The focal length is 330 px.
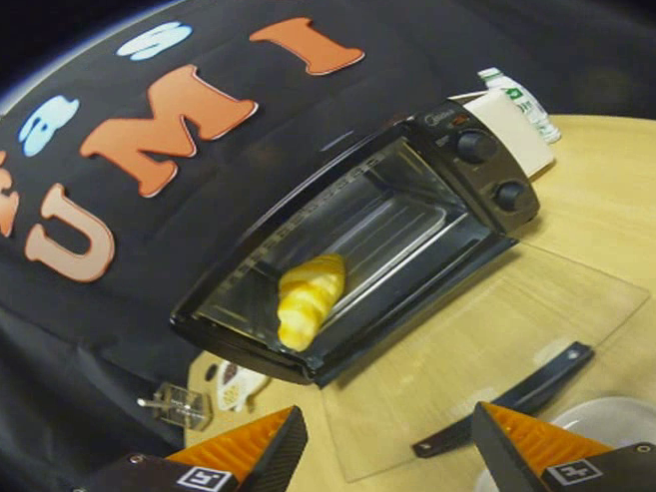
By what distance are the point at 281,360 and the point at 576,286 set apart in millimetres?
321

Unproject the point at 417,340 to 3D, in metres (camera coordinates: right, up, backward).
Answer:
(0.093, -0.113, -0.318)

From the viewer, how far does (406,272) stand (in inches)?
13.38

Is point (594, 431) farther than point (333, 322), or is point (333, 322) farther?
point (333, 322)

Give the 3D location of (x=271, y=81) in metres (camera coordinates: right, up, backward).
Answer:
(-0.153, 0.458, -0.682)

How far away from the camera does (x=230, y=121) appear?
2.353 ft

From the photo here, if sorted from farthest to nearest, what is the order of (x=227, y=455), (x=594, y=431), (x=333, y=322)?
(x=333, y=322) > (x=594, y=431) > (x=227, y=455)

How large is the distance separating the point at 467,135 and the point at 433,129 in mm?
32

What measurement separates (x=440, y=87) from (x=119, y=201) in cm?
89.9

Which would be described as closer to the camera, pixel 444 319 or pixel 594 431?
pixel 594 431

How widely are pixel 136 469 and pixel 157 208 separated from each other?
825 mm

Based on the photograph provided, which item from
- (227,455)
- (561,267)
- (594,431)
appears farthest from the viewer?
(561,267)

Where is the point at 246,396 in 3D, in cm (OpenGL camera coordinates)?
(-14.7, -27.8, -47.9)

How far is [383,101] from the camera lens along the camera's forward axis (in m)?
0.751

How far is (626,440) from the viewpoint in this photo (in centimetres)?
10.4

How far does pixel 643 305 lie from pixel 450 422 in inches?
7.90

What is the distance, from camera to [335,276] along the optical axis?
0.368m

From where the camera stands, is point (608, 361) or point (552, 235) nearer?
point (608, 361)

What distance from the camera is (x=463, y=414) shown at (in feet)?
0.700

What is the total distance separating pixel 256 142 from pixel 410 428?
2.434ft

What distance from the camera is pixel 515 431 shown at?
87 mm

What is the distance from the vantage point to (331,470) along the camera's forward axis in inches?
9.80

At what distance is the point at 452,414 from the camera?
0.724 feet
